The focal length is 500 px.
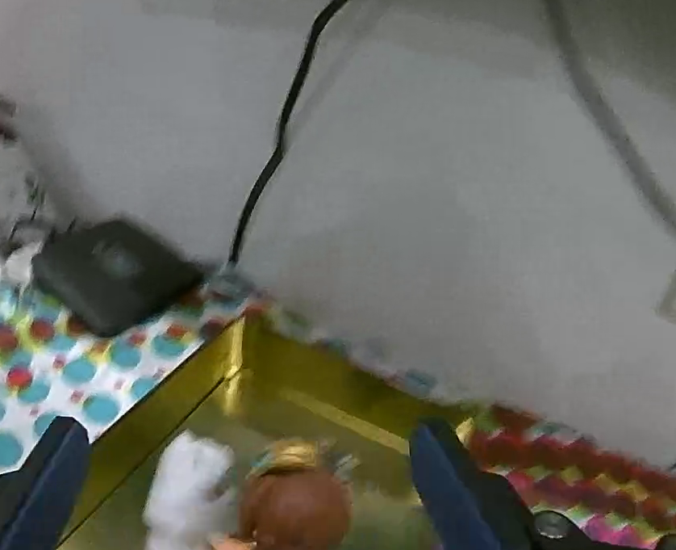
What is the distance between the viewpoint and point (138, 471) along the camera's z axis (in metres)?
0.236

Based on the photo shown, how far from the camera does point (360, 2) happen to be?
267 millimetres

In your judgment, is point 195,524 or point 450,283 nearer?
point 195,524

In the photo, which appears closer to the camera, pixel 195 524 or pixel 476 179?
pixel 195 524

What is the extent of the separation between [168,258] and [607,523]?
0.384 metres

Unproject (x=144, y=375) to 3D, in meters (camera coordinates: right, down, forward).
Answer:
(-0.125, 0.066, 0.302)

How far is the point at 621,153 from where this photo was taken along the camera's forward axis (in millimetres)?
249

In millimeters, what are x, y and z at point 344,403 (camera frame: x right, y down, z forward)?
(5, 77, 295)

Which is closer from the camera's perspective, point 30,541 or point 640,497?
point 30,541

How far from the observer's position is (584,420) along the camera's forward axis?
0.329m

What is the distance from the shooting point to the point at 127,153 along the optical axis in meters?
0.383

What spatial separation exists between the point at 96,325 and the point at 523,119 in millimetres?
305

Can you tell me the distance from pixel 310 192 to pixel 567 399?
238mm

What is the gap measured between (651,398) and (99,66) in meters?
0.498

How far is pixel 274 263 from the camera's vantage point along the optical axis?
0.378m

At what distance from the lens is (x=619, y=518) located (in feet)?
0.886

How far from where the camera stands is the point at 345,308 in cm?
37.0

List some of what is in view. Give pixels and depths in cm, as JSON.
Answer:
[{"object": "tin", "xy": [315, 389], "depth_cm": 29.8}, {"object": "doll", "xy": [290, 510], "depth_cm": 17.1}]
